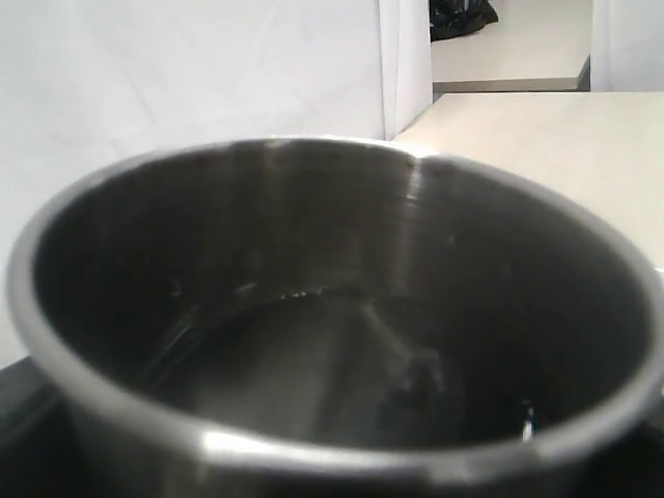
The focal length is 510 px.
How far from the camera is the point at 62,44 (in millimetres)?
360

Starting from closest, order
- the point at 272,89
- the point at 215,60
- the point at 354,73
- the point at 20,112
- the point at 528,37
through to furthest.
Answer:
the point at 20,112 < the point at 215,60 < the point at 272,89 < the point at 354,73 < the point at 528,37

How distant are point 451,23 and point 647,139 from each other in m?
0.926

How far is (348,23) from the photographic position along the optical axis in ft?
2.238

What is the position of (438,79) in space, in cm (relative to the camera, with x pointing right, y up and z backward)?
(22.3, 30.3, -105.8)

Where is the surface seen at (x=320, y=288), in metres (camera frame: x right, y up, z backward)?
(-0.003, -0.018, -0.148)

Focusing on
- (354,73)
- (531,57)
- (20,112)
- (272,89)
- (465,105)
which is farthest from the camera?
(531,57)

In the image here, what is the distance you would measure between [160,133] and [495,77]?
771 mm

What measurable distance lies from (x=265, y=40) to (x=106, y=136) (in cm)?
22.1

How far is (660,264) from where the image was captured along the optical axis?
16.69 inches

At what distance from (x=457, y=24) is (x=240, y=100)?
1.108 meters

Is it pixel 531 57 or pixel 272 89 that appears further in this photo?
pixel 531 57

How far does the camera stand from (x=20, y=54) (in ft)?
1.105

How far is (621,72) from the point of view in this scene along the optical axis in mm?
836

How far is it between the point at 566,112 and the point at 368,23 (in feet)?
1.065

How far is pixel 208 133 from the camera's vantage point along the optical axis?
48.5 cm

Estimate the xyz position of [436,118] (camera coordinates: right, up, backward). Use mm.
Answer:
(179, 181, -864)

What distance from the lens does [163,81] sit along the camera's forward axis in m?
0.436

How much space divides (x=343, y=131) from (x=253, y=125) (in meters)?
0.191

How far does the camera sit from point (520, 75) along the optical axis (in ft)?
3.260

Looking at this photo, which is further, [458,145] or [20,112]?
[458,145]

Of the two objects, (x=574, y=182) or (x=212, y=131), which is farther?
(x=574, y=182)

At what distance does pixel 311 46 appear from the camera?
0.618 meters
